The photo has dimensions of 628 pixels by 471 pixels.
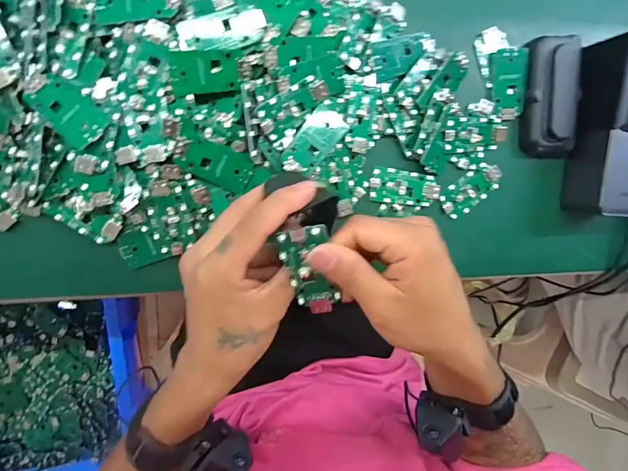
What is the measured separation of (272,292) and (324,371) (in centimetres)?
23.4

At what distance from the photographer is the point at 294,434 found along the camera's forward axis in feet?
1.281

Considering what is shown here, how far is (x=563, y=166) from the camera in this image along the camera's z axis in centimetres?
38.2

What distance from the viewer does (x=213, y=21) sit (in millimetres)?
297

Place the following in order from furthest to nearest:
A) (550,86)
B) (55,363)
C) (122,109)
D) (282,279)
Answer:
(55,363), (550,86), (122,109), (282,279)

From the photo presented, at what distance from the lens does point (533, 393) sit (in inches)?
49.96

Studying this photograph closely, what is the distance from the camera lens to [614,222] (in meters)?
0.400

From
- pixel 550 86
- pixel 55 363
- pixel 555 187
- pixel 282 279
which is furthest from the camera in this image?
pixel 55 363

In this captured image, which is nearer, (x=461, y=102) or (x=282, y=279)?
(x=282, y=279)

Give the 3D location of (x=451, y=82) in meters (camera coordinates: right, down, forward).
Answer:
(0.127, -0.141, 0.354)

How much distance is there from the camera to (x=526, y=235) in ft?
1.297

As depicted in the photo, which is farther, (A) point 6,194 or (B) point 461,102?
(B) point 461,102

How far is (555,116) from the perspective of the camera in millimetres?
356

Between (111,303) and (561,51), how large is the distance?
62.4 cm

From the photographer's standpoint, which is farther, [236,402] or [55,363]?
[55,363]

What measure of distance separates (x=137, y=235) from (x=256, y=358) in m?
0.153

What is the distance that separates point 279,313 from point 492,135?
26.6 centimetres

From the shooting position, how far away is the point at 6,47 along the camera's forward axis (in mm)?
279

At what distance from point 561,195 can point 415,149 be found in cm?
16.9

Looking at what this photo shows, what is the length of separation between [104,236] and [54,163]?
0.217 ft

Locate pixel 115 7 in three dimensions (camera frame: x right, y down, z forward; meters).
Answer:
(-0.149, -0.172, 0.291)

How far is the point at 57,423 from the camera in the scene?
0.654m

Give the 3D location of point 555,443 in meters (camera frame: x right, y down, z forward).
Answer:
(0.792, 0.681, 1.265)
